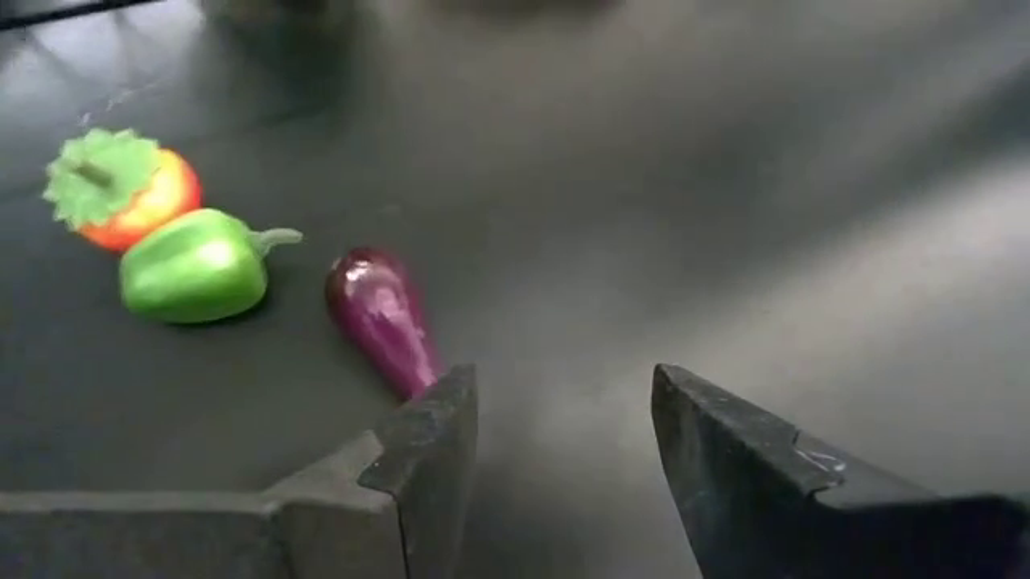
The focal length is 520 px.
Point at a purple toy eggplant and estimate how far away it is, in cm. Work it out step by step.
Pixel: (382, 316)
Opposite edges: (357, 344), (416, 297)
Size in the image = sqrt((416 - 357)**2 + (344 - 297)**2) = 75 px
Actual size ~ 2.2 cm
Depth = focal length * actual size / size in the image = 520 * 2.2 / 75 = 15.3 cm
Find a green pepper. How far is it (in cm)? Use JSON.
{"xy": [197, 269], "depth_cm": 13.8}
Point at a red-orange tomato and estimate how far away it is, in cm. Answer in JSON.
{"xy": [123, 190], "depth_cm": 14.0}
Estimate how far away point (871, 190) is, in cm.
23.5
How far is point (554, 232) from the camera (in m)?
0.194
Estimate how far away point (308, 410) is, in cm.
15.8
